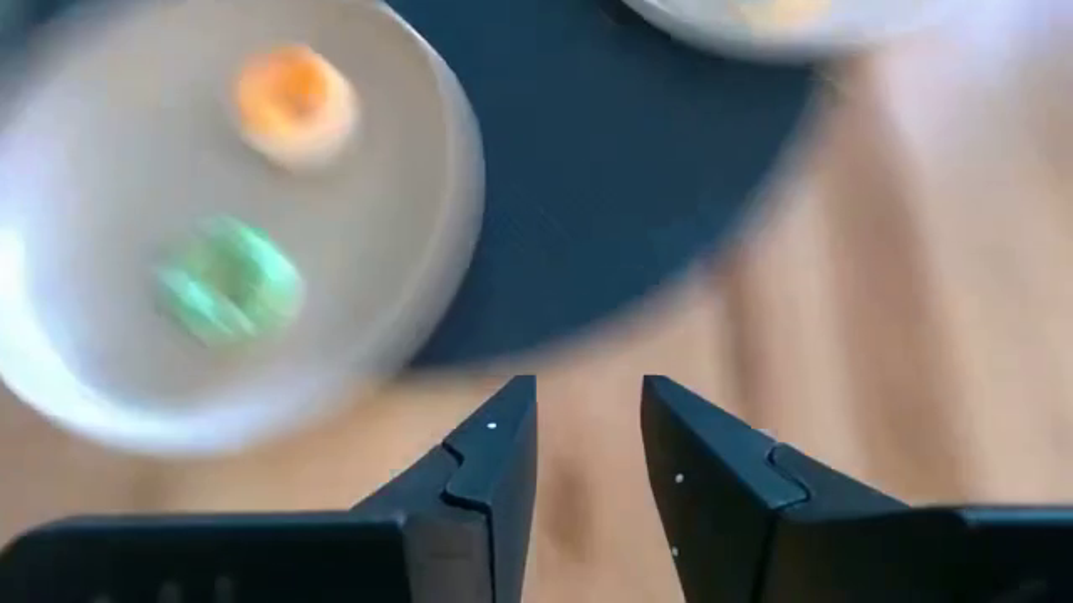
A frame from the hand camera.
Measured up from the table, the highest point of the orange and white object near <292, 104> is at 2.9 cm.
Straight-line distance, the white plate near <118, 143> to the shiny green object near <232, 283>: 9.4 cm.
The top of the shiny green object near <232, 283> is 2.9 cm above the table.
